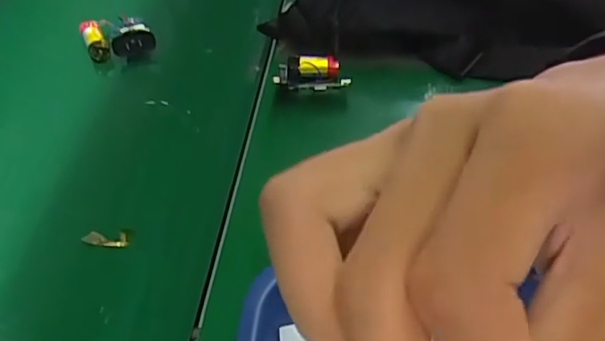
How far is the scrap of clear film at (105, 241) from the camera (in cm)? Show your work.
Endpoints: (81, 239), (127, 239)
Actual size ≈ 2.8 cm
Size in pixels = 127 - 81 = 46 px
Focal length ≈ 550 px
Depth = focal length × actual size / size in pixels = 550 × 2.8 / 46 = 33.5 cm
